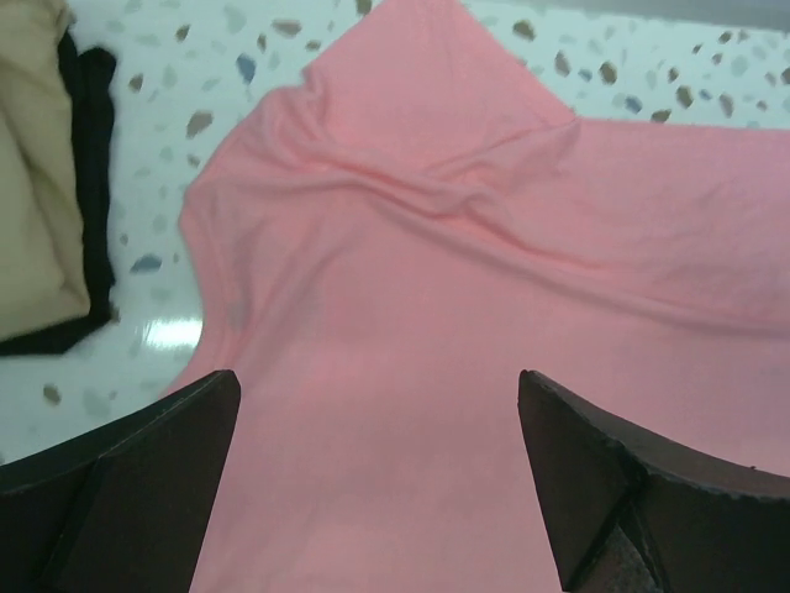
From the viewpoint of someone looking out from the camera, is the dark cloth at (87, 73) on their left or right?
=> left
If a spotlight crossed the photo starting at the left edge, would it light the dark cloth at (87, 73) before or after lighting the centre?
=> before
